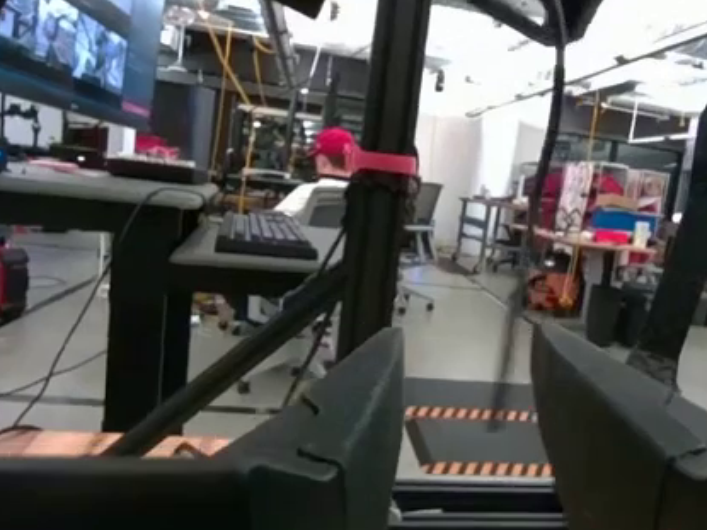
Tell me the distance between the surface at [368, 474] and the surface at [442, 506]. 0.49 metres.
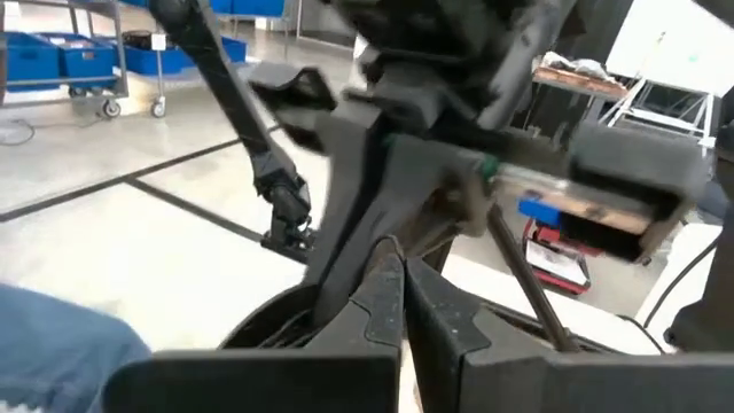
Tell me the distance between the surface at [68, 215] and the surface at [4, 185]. 0.45 metres.
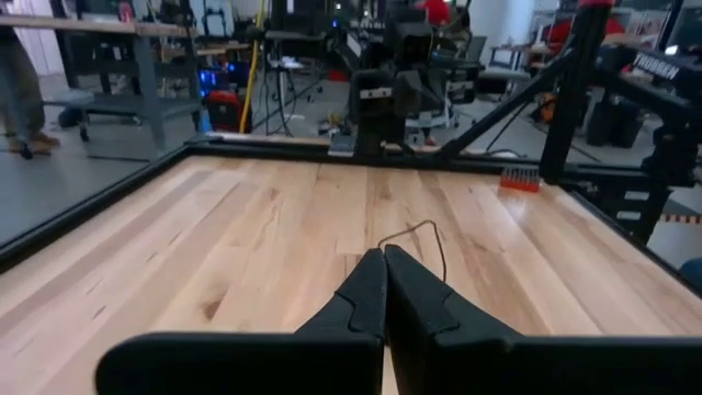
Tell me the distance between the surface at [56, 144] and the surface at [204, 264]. 3.54 metres.
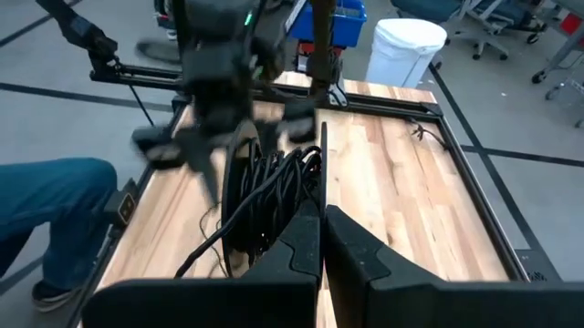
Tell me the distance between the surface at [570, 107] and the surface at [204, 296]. 3.73 metres.
